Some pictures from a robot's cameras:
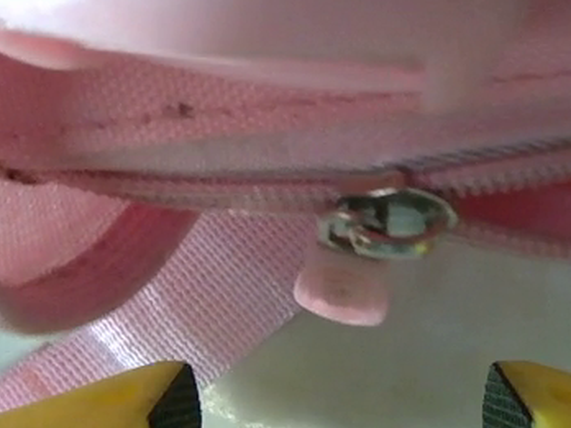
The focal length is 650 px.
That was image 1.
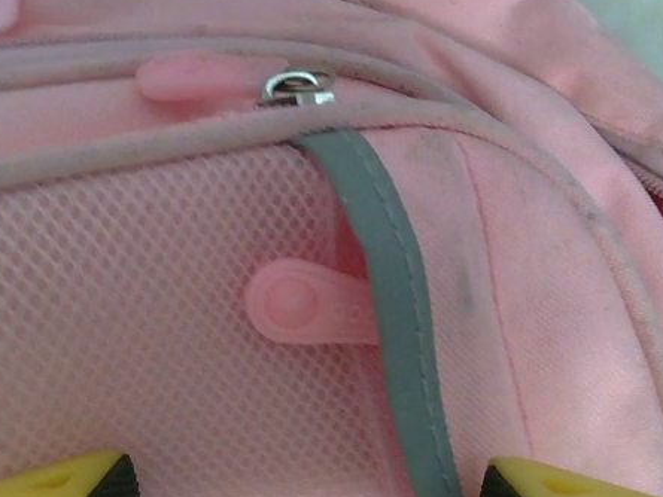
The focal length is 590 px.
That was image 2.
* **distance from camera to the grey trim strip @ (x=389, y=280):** 9.5 centimeters.
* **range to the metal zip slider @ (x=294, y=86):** 11.0 centimeters.
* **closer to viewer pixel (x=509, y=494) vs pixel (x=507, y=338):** Pixel (x=509, y=494).
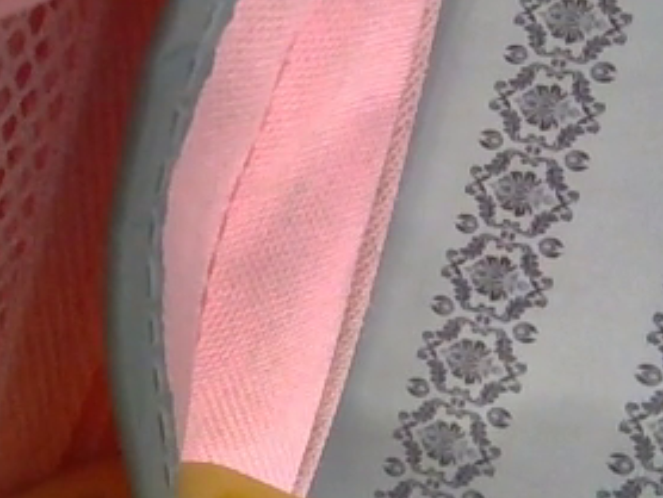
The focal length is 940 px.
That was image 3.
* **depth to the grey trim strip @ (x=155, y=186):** 5.9 centimeters.
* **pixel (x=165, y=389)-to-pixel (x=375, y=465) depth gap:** 63.0 centimeters.
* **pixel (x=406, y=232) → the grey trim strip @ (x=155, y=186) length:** 62.7 centimeters.
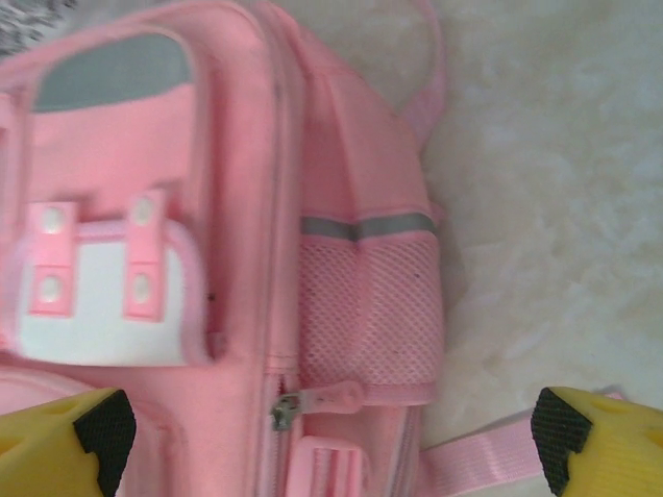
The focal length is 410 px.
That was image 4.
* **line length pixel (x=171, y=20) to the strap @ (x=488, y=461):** 28.9 centimeters.
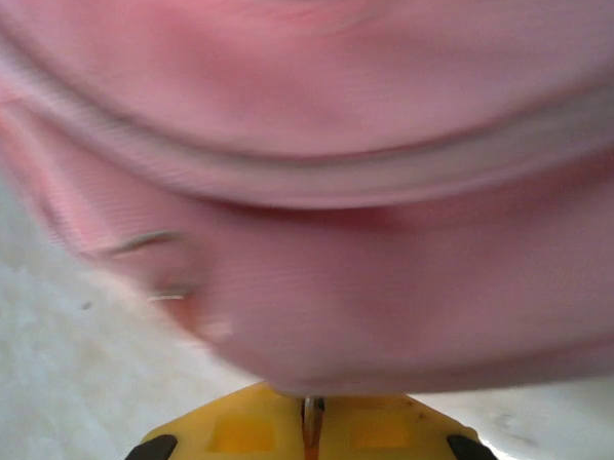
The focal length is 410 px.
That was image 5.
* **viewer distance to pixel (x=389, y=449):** 5.9 centimeters.
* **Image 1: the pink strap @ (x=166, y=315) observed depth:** 13.0 centimeters.
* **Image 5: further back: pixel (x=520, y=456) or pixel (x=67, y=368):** Pixel (x=67, y=368).
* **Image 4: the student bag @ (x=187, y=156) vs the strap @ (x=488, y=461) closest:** The student bag.
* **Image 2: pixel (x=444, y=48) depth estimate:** 14.9 centimeters.
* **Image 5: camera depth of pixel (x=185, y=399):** 16.5 centimeters.
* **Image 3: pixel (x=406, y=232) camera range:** 68.4 centimeters.
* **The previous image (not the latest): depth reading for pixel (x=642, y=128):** 22.2 centimeters.
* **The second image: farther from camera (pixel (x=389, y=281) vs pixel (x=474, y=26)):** Pixel (x=474, y=26).
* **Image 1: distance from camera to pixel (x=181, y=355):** 13.0 centimeters.
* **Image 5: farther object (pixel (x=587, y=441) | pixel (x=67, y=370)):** Pixel (x=67, y=370).
